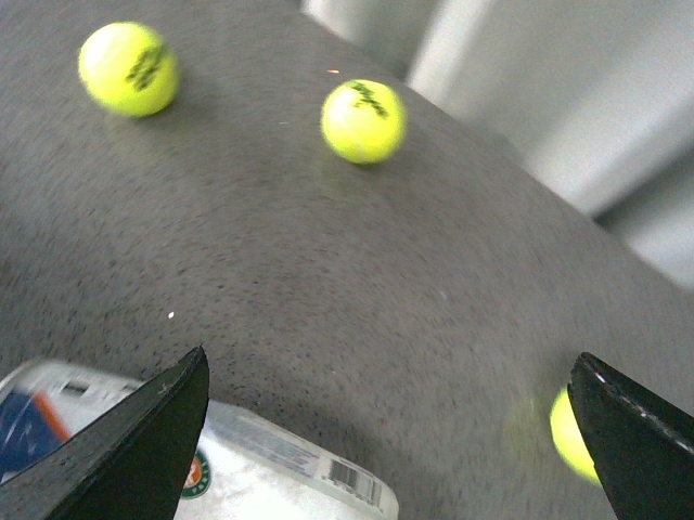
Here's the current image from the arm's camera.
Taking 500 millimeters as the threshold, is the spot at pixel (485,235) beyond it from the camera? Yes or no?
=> no
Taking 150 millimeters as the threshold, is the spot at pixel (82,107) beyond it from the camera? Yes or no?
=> yes
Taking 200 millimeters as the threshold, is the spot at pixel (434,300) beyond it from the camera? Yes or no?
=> yes
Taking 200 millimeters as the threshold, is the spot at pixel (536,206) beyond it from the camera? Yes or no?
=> yes
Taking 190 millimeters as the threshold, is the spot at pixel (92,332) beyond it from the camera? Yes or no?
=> yes
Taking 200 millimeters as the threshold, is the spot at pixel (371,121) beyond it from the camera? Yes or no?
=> yes
